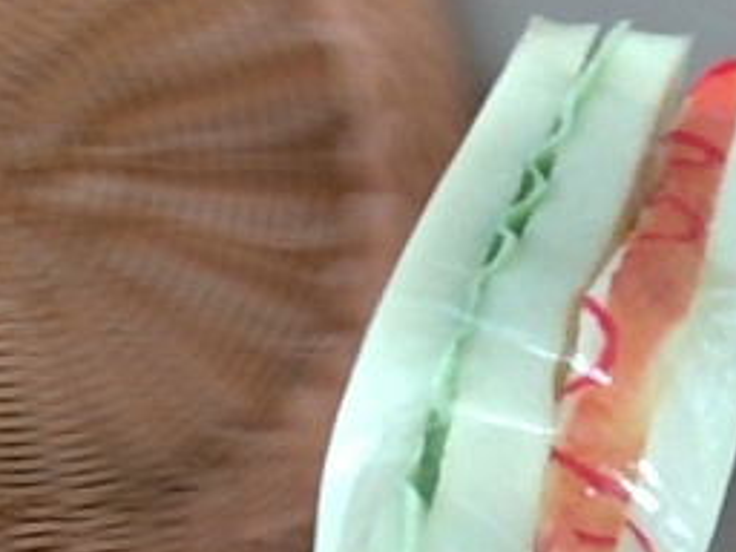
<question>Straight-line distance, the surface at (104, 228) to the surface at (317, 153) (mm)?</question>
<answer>66</answer>
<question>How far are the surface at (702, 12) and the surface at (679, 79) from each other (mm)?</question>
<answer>139</answer>
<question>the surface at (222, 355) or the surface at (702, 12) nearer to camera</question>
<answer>surface at (702, 12)</answer>
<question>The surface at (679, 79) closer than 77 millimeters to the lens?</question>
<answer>no</answer>
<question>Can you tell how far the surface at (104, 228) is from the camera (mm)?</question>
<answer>330</answer>
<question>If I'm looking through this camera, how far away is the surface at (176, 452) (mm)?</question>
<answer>344</answer>
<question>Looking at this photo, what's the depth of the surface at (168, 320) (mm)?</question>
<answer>333</answer>
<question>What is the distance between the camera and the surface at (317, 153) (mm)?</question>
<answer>307</answer>
